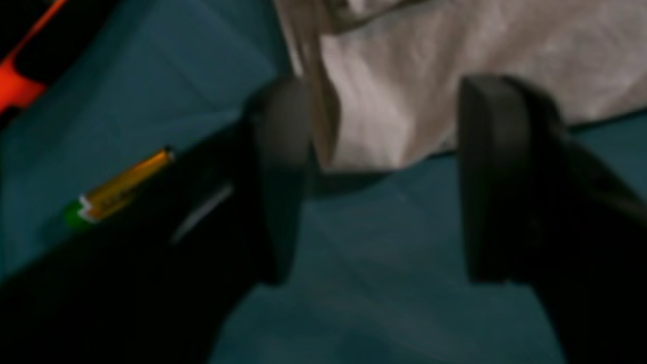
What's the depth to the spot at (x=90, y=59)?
0.227 metres.
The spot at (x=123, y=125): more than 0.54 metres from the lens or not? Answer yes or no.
No.
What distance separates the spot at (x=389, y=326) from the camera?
0.195 metres.
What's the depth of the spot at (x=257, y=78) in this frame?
0.209 metres.
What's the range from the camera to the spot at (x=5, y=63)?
0.211 metres.
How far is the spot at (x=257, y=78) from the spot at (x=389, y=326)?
0.116 metres.
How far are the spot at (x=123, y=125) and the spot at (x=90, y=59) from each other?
0.034 metres.
